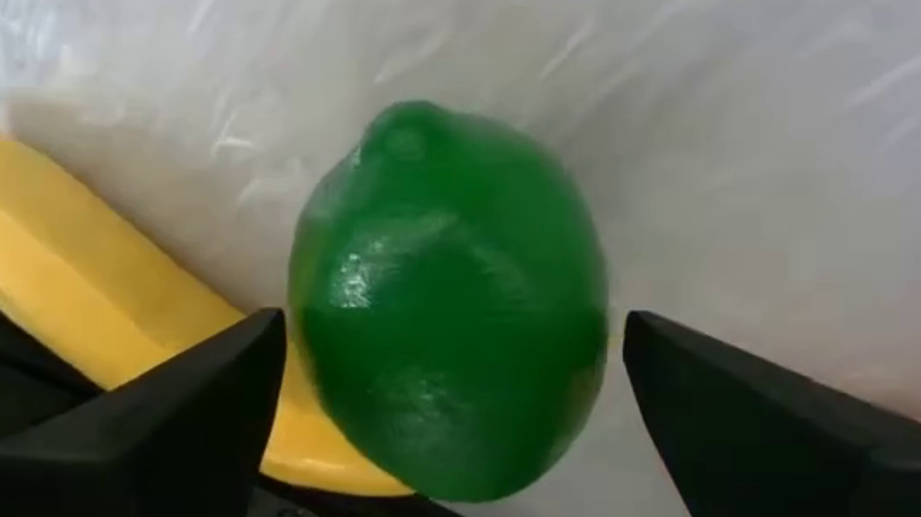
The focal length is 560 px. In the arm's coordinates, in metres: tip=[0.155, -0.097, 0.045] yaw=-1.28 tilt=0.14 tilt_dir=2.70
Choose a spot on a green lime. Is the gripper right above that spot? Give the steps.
Green lime: at (445, 326)
Going straight down, the gripper lands at: (458, 333)
Offset right in the image ≈ -0.003 m
Offset up in the image ≈ 0.008 m
Image right, in the arm's axes = (cos(yaw), sin(yaw)) = (cos(-1.28), sin(-1.28)) = (0.287, -0.958)
Image up, in the arm's axes = (-sin(yaw), cos(yaw)) = (0.958, 0.287)
Move = offset right × image right + offset up × image up = -0.003 × (0.287, -0.958) + 0.008 × (0.958, 0.287) = (0.007, 0.005) m
Goal = tip + move = (0.155, -0.097) + (0.007, 0.005) = (0.162, -0.092) m
Length of the move = √(0.007² + 0.005²) = 0.009 m
Lined up (within 0.02 m)? 0.009 < 0.02, so yes
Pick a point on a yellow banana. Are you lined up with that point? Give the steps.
Yellow banana: at (40, 249)
Going straight down, the gripper lands at: (458, 333)
Offset right in the image ≈ -0.105 m
Offset up in the image ≈ 0.002 m
Image right, in the arm's axes = (cos(yaw), sin(yaw)) = (cos(-1.28), sin(-1.28)) = (0.287, -0.958)
Image up, in the arm's axes = (-sin(yaw), cos(yaw)) = (0.958, 0.287)
Move = offset right × image right + offset up × image up = -0.105 × (0.287, -0.958) + 0.002 × (0.958, 0.287) = (-0.028, 0.101) m
Goal = tip + move = (0.155, -0.097) + (-0.028, 0.101) = (0.127, 0.004) m
Length of the move = √((-0.028)² + 0.101²) = 0.105 m
Lined up (within 0.02 m)? 0.105 ≥ 0.02, so no
